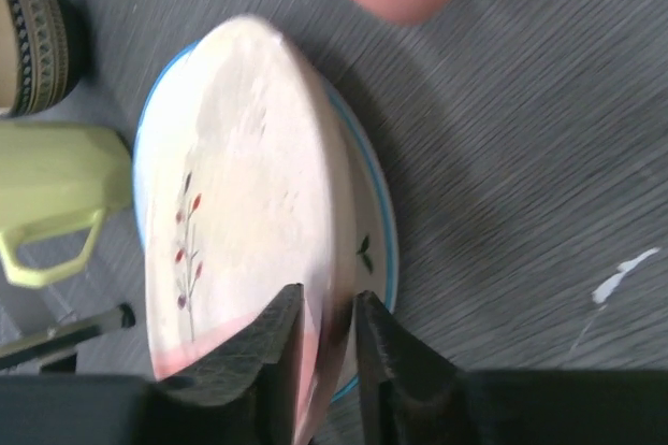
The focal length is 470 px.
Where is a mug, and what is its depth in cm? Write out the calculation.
Location: (25, 181)
Endpoints: (23, 123), (23, 286)
Size in pixels = 286 - 123 = 163 px
True size ≈ 10.3 cm
Distance from the camera = focal length * true size / size in pixels = 470 * 10.3 / 163 = 29.7 cm
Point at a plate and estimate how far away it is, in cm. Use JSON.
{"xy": [375, 221], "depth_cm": 19.5}
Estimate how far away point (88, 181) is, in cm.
30.9
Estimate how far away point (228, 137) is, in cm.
21.4
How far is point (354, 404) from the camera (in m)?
0.260
